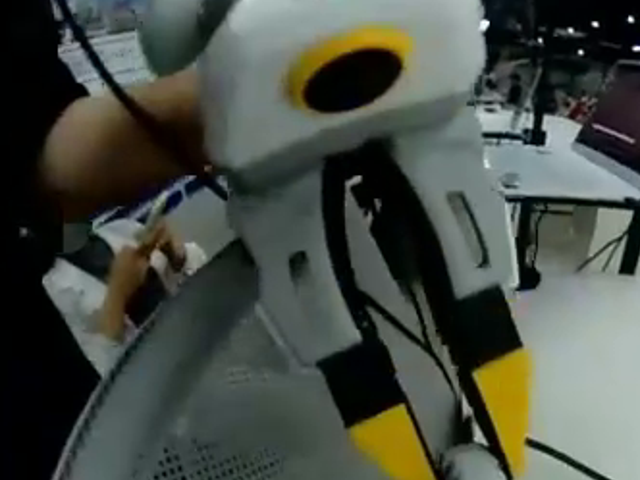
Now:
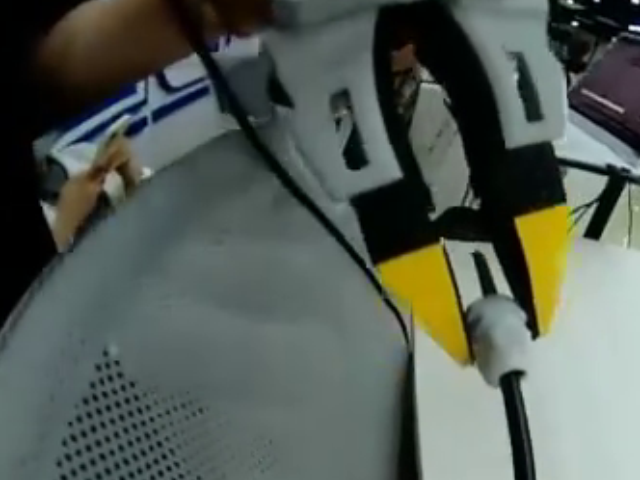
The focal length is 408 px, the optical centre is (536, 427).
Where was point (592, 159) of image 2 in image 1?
[612, 195]
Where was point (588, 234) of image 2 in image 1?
[623, 269]
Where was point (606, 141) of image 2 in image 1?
[622, 175]
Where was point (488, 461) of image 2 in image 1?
out of view
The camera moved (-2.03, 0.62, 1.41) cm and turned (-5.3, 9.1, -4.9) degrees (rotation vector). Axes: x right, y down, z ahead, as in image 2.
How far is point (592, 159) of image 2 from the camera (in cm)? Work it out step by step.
In image 1: (612, 195)
Lens distortion: too large to triangulate
Estimated depth ≈ 47.3 cm
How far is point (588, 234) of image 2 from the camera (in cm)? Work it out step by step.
In image 1: (623, 269)
Lens distortion: too large to triangulate
Estimated depth ≈ 75.3 cm
